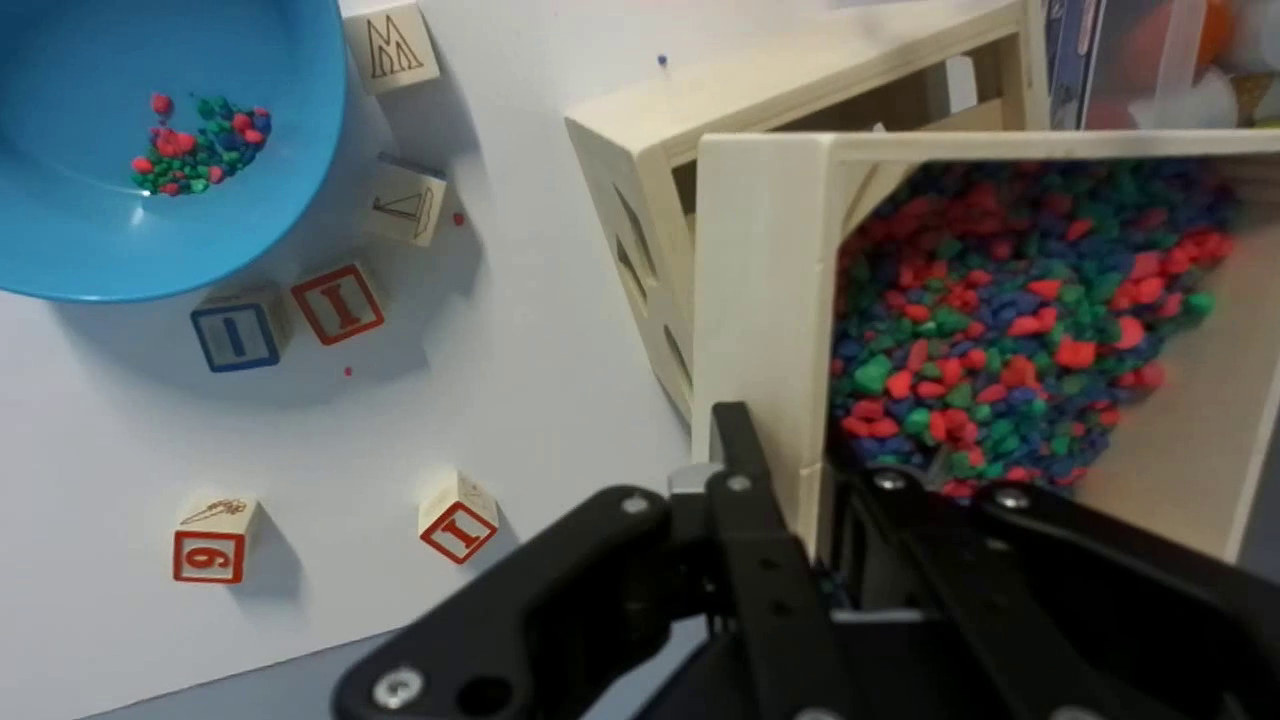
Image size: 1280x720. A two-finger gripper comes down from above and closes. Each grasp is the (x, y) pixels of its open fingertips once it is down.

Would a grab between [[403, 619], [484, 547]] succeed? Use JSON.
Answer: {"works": false, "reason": "slips"}

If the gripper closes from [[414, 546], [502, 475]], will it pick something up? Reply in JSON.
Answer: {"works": true}

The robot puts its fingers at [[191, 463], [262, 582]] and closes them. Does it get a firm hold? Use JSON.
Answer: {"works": true}

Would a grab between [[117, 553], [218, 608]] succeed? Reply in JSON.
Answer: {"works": false, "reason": "misses"}

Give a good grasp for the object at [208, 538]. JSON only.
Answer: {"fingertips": [[164, 525], [281, 530]]}

